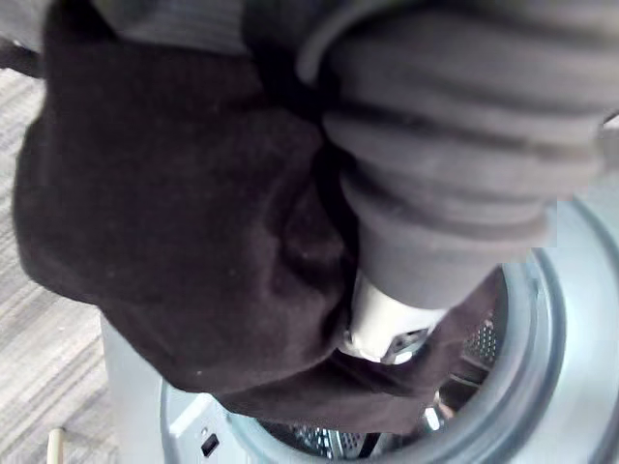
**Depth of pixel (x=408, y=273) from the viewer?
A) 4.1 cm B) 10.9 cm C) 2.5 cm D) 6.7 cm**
D

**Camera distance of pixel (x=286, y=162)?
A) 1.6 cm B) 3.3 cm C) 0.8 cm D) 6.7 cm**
D

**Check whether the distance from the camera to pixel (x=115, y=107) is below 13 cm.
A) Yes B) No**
A

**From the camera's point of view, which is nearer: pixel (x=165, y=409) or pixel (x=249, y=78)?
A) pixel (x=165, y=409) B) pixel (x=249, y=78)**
B

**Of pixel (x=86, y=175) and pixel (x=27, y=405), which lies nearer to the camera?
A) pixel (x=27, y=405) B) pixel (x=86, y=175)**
B

